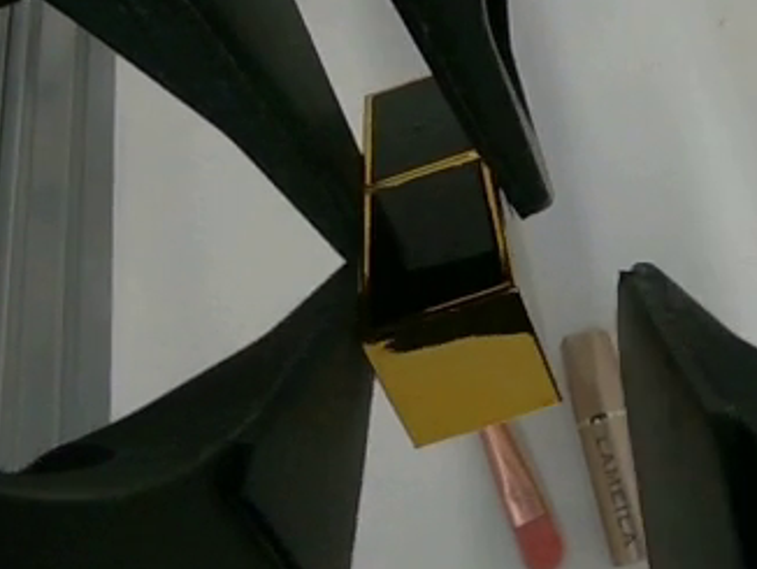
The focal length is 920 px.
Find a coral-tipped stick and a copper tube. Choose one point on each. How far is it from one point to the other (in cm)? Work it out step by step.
Coral-tipped stick: pixel (521, 495), depth ≈ 32.4 cm
Copper tube: pixel (602, 447), depth ≈ 31.7 cm
Gap in the image plane ≈ 3.4 cm
Depth gap = 32.4 − 31.7 = 0.7 cm
Straight-line distance = √(gap in the image plane² + depth gap²) = √(3.4² + 0.7²) = 3.5 cm
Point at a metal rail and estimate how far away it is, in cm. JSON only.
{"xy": [35, 193], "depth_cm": 43.1}
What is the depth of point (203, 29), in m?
0.119
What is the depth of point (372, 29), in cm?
42.6
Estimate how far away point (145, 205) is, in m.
0.413
